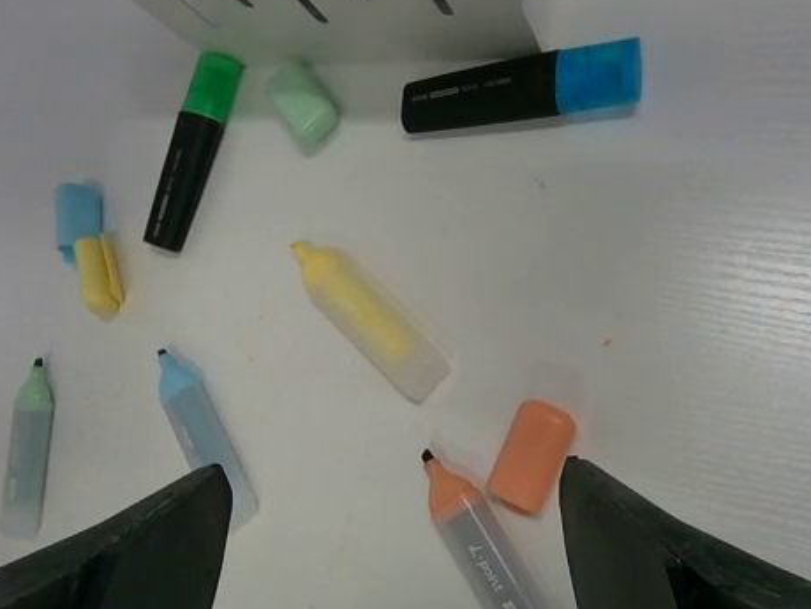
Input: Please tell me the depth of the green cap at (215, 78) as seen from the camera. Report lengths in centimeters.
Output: 36.4cm
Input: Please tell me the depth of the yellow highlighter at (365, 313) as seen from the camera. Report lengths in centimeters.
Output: 31.2cm
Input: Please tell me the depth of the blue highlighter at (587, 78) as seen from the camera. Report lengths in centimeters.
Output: 27.8cm
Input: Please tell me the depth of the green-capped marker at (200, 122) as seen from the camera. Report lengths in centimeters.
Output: 36.4cm
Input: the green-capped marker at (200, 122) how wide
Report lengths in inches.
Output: 1.0in
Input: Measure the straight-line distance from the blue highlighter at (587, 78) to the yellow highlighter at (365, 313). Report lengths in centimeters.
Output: 13.3cm
